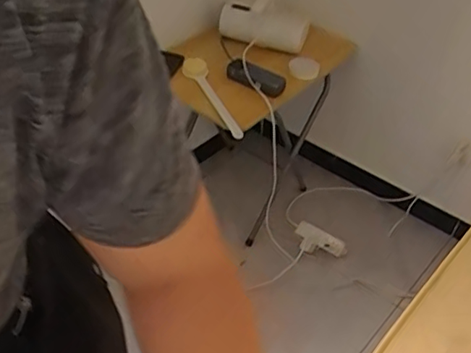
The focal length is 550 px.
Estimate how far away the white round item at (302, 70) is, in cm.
151.4
